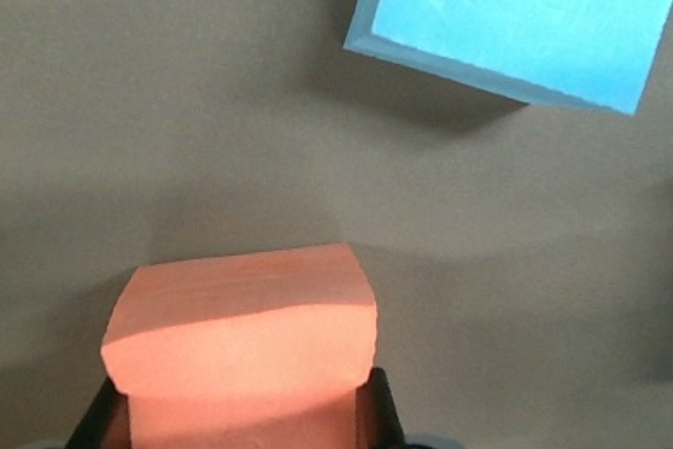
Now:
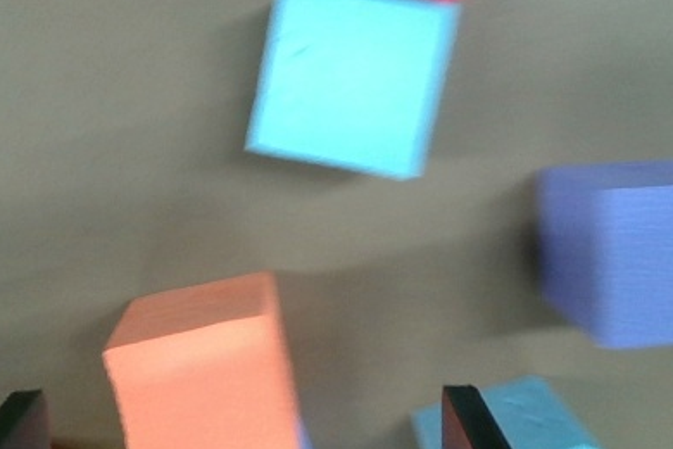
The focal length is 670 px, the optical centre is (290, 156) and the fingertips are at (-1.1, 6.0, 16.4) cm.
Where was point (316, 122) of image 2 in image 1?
[480, 2]
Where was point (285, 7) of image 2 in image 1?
out of view
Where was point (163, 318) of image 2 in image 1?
[194, 296]
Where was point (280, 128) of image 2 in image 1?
[418, 7]
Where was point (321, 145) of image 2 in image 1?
[485, 44]
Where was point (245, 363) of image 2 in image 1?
[329, 371]
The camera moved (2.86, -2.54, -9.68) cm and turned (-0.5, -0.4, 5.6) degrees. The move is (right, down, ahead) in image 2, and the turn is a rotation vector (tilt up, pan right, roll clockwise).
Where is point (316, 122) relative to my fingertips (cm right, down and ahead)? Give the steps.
Match in image 1: (480, 2)
Lens distortion: small
Corrected for the turn = (480, 2) rotated by (0.5, 0.4, -5.6) degrees = (469, -23)
Shift in x = 469 - 316 = 153 px
Pixels from centre = 469 - 290 = 179 px
Depth = (focal length · move right - pixels from centre · move ahead) / shift = (670 · 2.86 - 179 · (-9.68)) / 153 = (1916.2 - (-1732.72)) / 153 = 3648.92 / 153 = 23.8 cm
Right of the camera = (x - centre x) · depth / focal length = (316 - 290) · 23.8 / 670 = 0.9 cm
Down from the camera = (y - centre y) · depth / focal length = (122 - 156) · 23.8 / 670 = -1.2 cm
Offset = (right, down, depth) - fingertips = (0.9, -1.2, 23.8) - (-1.1, 6.0, 16.4) = (2.0, -7.2, 7.4) cm
Would the fingertips close on that exact spot? no
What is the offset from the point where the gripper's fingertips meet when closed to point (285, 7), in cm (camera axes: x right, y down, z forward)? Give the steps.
Match in image 1: out of view, so can't triangulate
Estimated depth ≈ 23.0 cm
Right of the camera = (x - centre x) · depth / focal length = (285 - 290) · 23.0 / 670 = -0.2 cm
Down from the camera = (y - centre y) · depth / focal length = (7 - 156) · 23.0 / 670 = -5.1 cm
Offset = (right, down, depth) - fingertips = (-0.2, -5.1, 23.0) - (-1.1, 6.0, 16.4) = (0.9, -11.1, 6.6) cm
Would the fingertips close on that exact spot? no
